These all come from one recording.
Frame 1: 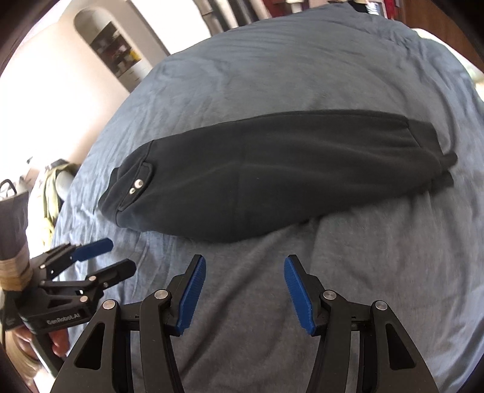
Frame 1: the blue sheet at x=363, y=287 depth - 128 millimeters
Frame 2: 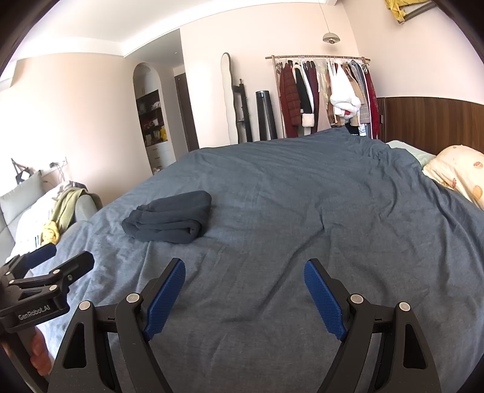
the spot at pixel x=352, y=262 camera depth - 272 millimeters
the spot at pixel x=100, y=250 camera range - 393 millimeters
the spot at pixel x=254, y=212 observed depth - 484 millimeters
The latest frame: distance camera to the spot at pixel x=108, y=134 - 1747 millimeters
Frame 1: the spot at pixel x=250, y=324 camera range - 148 millimeters
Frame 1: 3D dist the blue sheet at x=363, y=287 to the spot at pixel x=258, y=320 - 98 millimeters
